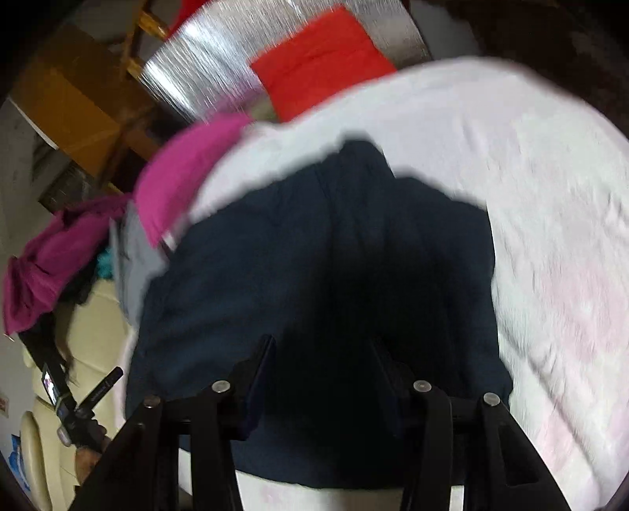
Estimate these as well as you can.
Depth-wise, which is further back, the navy garment at [315, 244] or the spot at pixel [318, 121]?
spot at pixel [318, 121]
Does the camera see the spot at pixel [409, 239] at a greater distance than the spot at pixel [466, 115]?
no
The navy garment at [315, 244] to the spot at pixel [259, 331], how far in centimeters? Number only.
7.9
